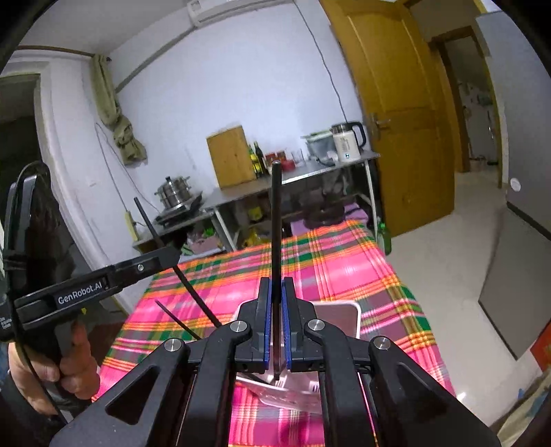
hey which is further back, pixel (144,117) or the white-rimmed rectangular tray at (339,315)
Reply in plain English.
The more distant is pixel (144,117).
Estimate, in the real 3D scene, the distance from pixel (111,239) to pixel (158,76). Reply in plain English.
Close to 1.38 m.
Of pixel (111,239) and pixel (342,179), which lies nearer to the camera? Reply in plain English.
pixel (111,239)
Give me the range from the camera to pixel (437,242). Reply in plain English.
I'd estimate 1.27 m.
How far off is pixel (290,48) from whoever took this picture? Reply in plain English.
Maybe 1.20 m.
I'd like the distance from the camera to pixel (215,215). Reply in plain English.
Close to 1.32 m.
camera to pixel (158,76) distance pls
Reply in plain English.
Somewhere near 1.23 m.
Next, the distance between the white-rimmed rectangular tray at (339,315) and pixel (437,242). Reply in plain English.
Close to 1.59 m.
